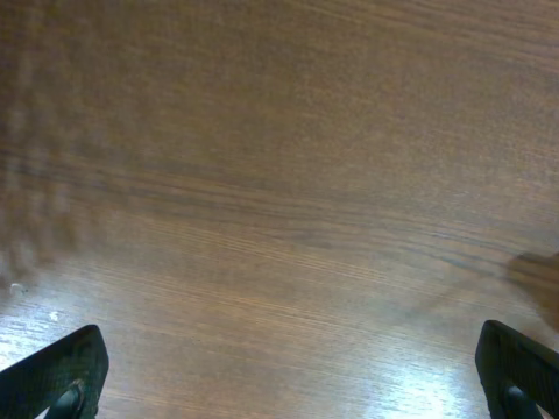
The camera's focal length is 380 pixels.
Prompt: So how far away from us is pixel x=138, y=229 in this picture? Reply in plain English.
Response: About 302 mm from the camera.

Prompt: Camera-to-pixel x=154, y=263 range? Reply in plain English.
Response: 307 mm or so.

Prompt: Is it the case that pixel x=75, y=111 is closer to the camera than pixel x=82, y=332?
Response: no

